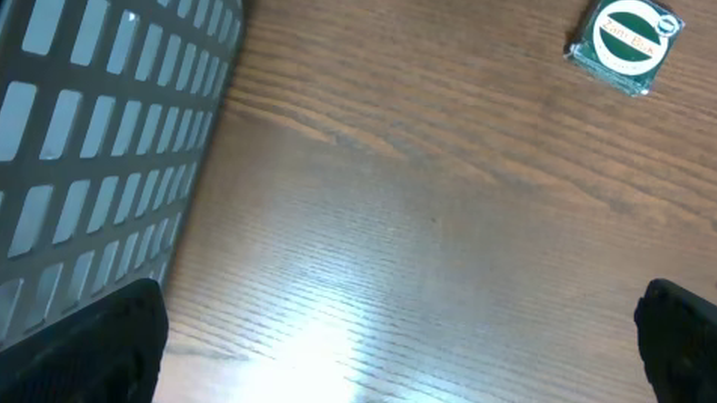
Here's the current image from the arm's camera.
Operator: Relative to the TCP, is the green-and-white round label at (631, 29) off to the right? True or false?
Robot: True.
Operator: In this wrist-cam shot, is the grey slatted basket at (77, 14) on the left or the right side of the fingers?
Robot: Left.
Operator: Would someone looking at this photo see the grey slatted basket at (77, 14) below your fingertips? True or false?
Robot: False.
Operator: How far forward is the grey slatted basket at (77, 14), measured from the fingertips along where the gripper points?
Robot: 101 millimetres.
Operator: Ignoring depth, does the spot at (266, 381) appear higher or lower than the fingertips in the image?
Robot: Lower.
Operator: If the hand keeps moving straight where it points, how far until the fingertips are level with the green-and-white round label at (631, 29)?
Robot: 286 millimetres.
